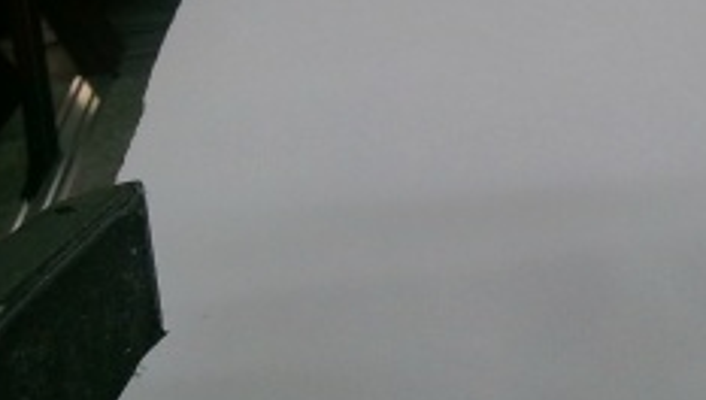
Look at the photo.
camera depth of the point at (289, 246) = 17cm.
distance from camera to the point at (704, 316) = 14cm.
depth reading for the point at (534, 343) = 14cm.
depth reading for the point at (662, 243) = 15cm.
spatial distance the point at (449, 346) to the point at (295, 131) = 9cm.
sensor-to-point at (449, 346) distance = 15cm.
